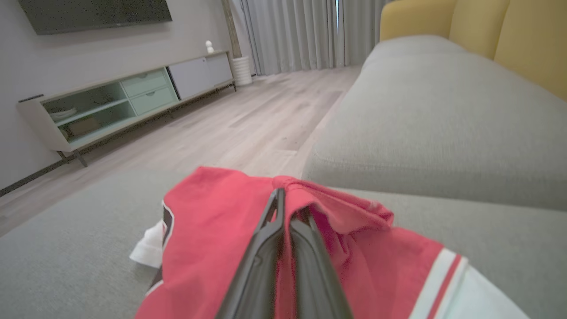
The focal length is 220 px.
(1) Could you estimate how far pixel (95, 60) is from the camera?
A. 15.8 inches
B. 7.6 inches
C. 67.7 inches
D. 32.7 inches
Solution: C
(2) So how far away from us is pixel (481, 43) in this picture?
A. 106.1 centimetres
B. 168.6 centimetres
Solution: A
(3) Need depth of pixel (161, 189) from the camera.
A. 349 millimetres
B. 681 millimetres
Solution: A
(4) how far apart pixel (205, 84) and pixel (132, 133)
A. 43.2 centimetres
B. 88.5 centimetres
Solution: B
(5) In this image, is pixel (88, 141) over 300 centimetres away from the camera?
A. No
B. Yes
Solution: A
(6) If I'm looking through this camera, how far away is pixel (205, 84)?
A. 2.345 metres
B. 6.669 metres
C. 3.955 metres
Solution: A
